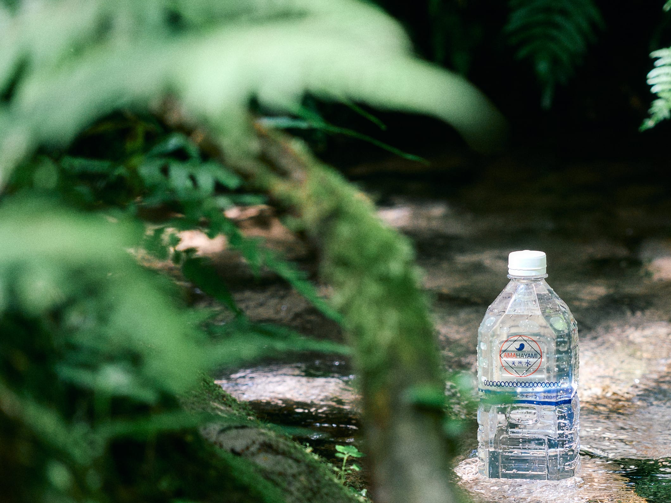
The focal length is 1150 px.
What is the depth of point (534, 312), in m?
0.955
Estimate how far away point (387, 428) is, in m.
0.578
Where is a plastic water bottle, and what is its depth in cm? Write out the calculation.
Position in the image: (527, 378)
Endpoints: (527, 251), (529, 478)
Size in pixels = √((529 - 527)² + (478 - 251)²) = 227 px
Physical size ≈ 18.3 cm
Distance = focal length · physical size / size in pixels = 1150 · 18.3 / 227 = 92.7 cm
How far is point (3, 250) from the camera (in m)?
0.503
